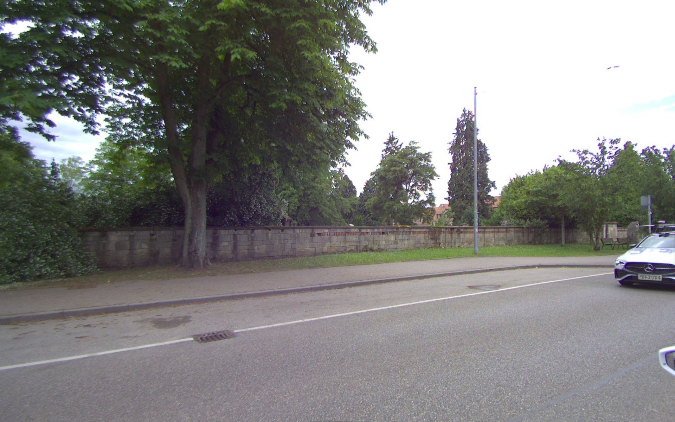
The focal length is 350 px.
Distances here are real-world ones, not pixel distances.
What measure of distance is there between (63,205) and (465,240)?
2026 cm

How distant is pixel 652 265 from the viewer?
8685mm

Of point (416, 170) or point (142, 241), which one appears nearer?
point (142, 241)

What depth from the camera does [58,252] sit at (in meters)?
9.45

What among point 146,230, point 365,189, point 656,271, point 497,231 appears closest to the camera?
point 656,271

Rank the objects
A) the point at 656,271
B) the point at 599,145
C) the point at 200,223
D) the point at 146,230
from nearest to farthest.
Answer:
1. the point at 656,271
2. the point at 200,223
3. the point at 146,230
4. the point at 599,145

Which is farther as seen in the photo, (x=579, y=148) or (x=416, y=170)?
(x=416, y=170)

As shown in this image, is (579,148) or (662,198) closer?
(579,148)

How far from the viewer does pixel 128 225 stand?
12078 millimetres

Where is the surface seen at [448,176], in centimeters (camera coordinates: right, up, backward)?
(1751, 587, -5616)

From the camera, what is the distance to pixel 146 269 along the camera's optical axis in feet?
34.8

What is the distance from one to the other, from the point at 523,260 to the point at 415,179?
46.9 metres

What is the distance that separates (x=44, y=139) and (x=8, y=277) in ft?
11.4

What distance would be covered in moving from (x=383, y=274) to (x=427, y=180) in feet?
152

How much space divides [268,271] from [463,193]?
48.2 metres

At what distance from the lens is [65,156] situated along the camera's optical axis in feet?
221

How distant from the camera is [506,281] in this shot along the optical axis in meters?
9.75

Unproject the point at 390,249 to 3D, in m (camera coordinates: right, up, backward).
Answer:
(2.56, -1.75, -17.64)

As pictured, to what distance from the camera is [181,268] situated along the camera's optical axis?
432 inches

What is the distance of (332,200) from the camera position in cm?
3892

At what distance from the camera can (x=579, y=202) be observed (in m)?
20.2

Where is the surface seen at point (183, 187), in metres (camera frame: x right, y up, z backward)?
(-5.14, 0.83, -11.38)

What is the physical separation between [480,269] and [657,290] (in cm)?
501
